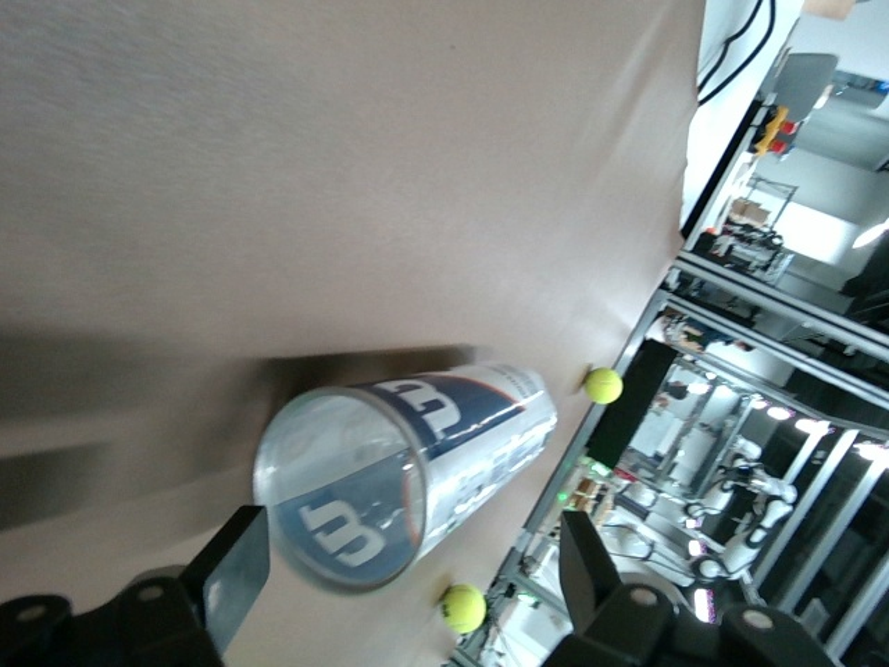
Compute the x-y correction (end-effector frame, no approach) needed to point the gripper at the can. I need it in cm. In the plane perpendicular to the gripper's axis, the tool must move to align with the can by 2.2 cm to the left and 0.4 cm up.
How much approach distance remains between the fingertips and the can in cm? Ignoring sideways offset, the can is ahead of the fingertips along the tool axis by 5.3 cm.
